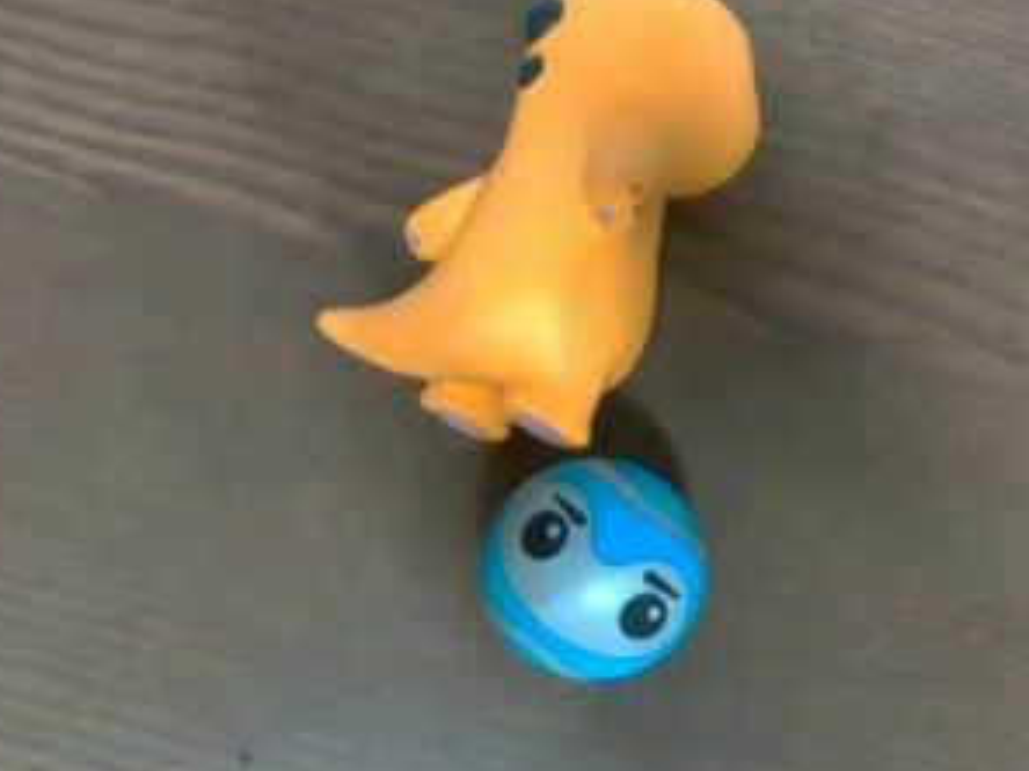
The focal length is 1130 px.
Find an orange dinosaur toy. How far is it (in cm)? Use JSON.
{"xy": [519, 324], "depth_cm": 28.2}
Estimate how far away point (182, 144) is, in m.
0.34
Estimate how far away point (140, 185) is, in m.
0.34
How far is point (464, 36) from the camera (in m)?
0.36
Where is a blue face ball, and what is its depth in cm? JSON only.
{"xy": [596, 553], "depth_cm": 27.1}
